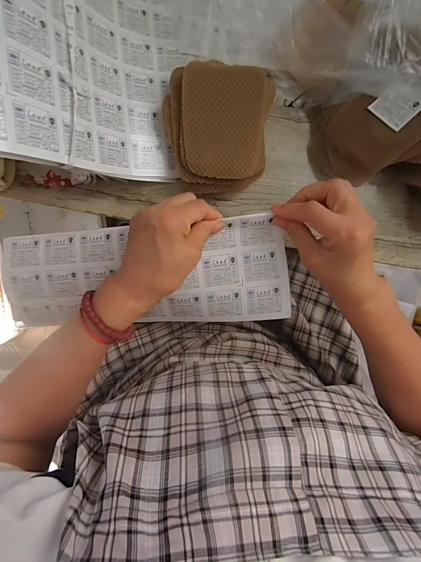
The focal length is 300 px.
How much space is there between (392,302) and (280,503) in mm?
224

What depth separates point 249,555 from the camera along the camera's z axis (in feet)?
0.558

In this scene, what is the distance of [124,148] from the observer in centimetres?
33.7

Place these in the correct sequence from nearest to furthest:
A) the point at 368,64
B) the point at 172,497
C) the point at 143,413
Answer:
the point at 172,497, the point at 143,413, the point at 368,64

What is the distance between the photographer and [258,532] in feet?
0.580

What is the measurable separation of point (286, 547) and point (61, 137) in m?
0.340

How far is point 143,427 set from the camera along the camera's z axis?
22.5 cm

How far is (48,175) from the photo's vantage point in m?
0.367

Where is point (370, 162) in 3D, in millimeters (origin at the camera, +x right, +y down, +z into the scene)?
(186, -139, 345)

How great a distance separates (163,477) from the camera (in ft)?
0.637

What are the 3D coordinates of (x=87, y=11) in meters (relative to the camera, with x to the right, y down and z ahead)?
(-0.128, -0.281, 0.292)

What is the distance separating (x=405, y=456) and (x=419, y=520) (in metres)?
0.048

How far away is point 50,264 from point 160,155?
0.184m

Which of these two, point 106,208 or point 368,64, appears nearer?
point 368,64

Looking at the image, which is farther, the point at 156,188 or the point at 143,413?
the point at 156,188

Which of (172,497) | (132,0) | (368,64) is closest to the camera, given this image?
(172,497)

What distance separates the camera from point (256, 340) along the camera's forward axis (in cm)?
36.5

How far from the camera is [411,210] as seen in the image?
0.395 metres

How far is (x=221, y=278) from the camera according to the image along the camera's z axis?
33.5 centimetres

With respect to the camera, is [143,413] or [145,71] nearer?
[143,413]

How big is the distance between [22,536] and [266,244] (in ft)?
0.956

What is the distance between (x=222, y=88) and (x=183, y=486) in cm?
37.5

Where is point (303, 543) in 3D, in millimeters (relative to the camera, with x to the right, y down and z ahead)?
(52, 146, 182)
